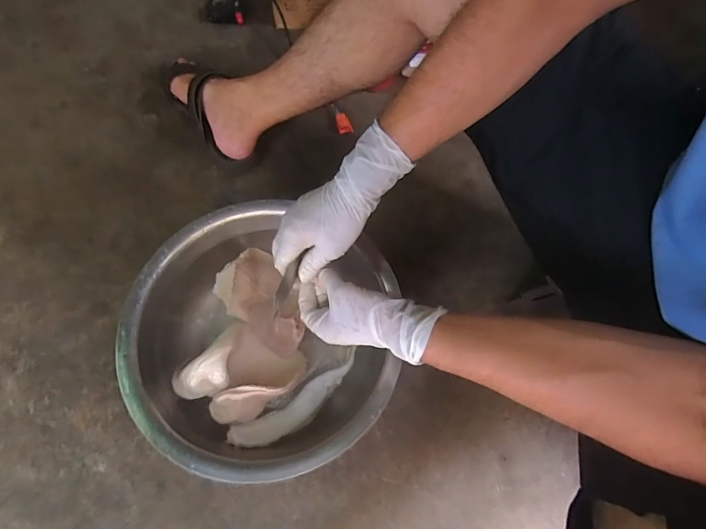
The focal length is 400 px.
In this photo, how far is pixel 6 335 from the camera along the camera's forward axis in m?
0.563

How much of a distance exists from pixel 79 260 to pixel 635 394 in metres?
0.702

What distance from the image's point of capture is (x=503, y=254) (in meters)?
0.638

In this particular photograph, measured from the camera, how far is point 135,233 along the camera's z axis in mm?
626

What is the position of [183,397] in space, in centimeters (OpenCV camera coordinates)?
(-20.9, 16.4, 49.1)

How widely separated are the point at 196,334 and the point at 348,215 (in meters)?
0.303

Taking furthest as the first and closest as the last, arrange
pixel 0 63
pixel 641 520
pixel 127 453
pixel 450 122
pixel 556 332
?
pixel 0 63 > pixel 127 453 > pixel 450 122 > pixel 556 332 > pixel 641 520

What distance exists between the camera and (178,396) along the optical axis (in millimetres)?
492

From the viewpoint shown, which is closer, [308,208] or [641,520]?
[641,520]

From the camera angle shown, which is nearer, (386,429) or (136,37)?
(386,429)

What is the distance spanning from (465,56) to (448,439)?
1.537 ft

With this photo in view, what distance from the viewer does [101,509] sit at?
19.14 inches

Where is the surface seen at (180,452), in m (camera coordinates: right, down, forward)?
(-0.184, 0.200, 0.423)

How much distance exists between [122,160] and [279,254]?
0.431m

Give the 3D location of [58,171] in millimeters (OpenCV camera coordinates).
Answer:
(-499, -158, 676)

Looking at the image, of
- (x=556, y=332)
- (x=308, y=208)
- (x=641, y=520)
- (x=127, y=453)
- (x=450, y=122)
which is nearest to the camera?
(x=641, y=520)

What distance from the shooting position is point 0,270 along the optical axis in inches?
23.87

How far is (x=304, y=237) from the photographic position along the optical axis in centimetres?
41.0

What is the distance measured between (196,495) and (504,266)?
0.541 metres

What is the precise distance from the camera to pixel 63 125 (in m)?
0.718

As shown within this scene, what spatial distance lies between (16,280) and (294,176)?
45.1 centimetres

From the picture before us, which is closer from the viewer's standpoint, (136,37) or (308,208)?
(308,208)

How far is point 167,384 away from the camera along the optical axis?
50.2 cm
